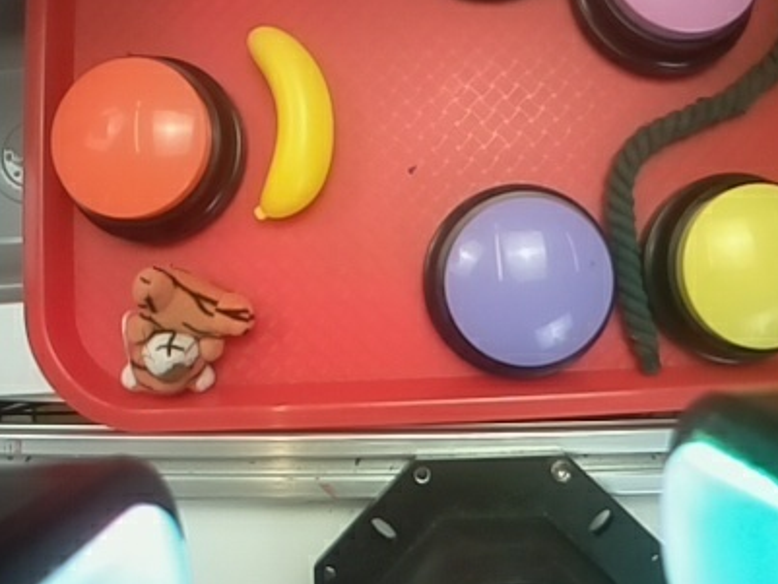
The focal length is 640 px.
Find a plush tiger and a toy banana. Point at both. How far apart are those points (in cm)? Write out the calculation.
Plush tiger: at (183, 330), depth: about 27.7 cm
Toy banana: at (291, 123), depth: about 28.4 cm
Difference in the image plane: about 10.3 cm
Depth difference = 28.4 - 27.7 = 0.7 cm
Total distance = sqrt(difference in the image plane^2 + depth difference^2) = sqrt(10.3^2 + 0.7^2) = 10.3 cm
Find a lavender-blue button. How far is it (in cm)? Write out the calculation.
Position in the image: (524, 276)
Edge pixels: (425, 281), (614, 281)
Size in the image = 614 - 425 = 189 px
Physical size: about 8.1 cm
Depth = focal length * physical size / size in the image = 640 * 8.1 / 189 = 27.4 cm
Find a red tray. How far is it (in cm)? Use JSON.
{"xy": [406, 377], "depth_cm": 29.3}
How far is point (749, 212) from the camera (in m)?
0.272
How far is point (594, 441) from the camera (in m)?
0.289
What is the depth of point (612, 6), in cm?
28.4
